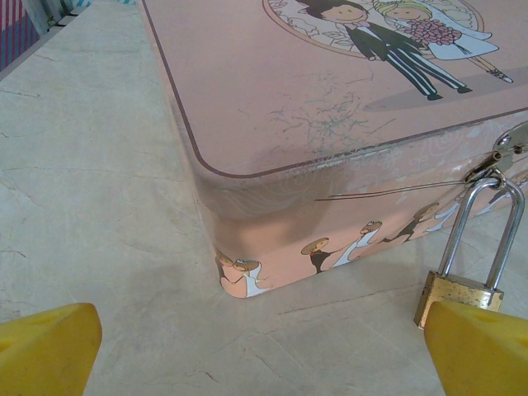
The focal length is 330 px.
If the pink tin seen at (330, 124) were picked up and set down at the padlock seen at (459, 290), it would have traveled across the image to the right.
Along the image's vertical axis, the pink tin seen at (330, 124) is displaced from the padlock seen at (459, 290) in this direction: up.
